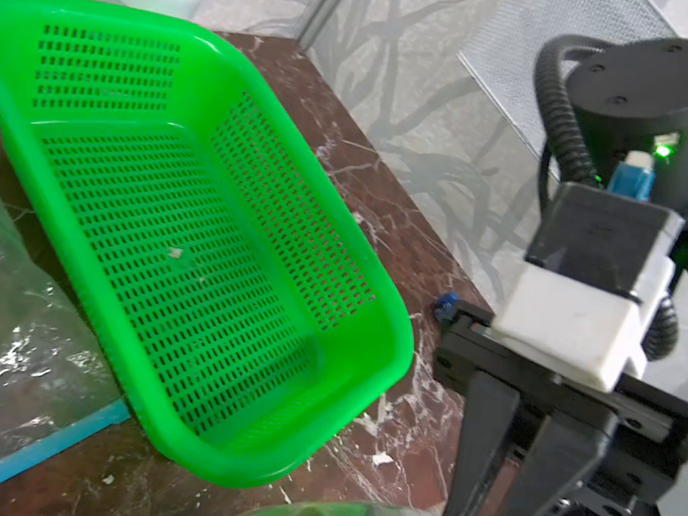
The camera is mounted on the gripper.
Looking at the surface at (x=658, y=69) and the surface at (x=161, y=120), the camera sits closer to the surface at (x=658, y=69).
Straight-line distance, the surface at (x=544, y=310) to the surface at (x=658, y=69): 13.0 centimeters.
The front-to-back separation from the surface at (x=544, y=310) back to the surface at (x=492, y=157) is 65.5 centimeters.
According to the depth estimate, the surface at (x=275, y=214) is 48.6 centimeters from the camera.
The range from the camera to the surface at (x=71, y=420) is 28.8 centimeters.
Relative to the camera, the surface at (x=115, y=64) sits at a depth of 41.5 centimeters.
